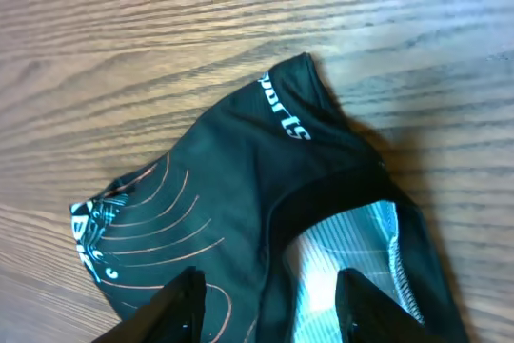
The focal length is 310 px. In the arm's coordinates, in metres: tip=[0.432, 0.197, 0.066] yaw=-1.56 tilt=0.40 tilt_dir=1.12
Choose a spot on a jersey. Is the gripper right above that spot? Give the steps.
Jersey: at (234, 191)
Spot straight below the gripper: (318, 206)
Gap right in the image ≈ -0.048 m
Gap up in the image ≈ 0.002 m
Image right, in the arm's axes = (cos(yaw), sin(yaw)) = (cos(-1.56), sin(-1.56)) = (0.011, -1.000)
Image up, in the arm's axes = (-sin(yaw), cos(yaw)) = (1.000, 0.011)
Move = gap right × image right + gap up × image up = -0.048 × (0.011, -1.000) + 0.002 × (1.000, 0.011) = (0.001, 0.048) m
New position = tip + move = (0.432, 0.197) + (0.001, 0.048) = (0.433, 0.245) m
Distance to move = √(0.001² + 0.048²) = 0.048 m
Lined up (within 0.02 m)? 0.048 ≥ 0.02, so no
